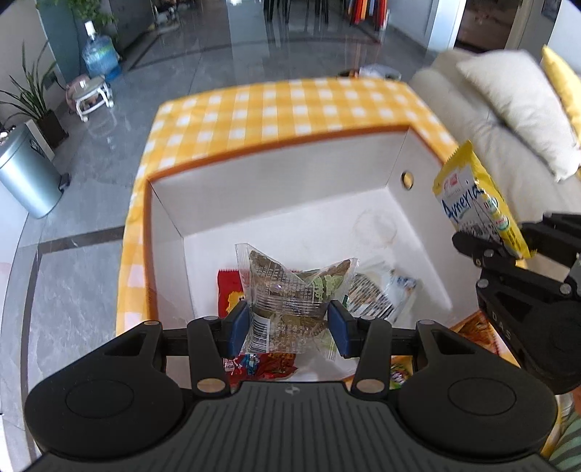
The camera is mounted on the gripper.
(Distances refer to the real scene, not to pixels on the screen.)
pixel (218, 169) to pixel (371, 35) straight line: 2.521 m
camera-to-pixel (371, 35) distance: 1.838 m
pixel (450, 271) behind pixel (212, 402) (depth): 0.220 m
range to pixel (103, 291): 0.691 m
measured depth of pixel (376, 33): 1.886 m
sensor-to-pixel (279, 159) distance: 0.263 m
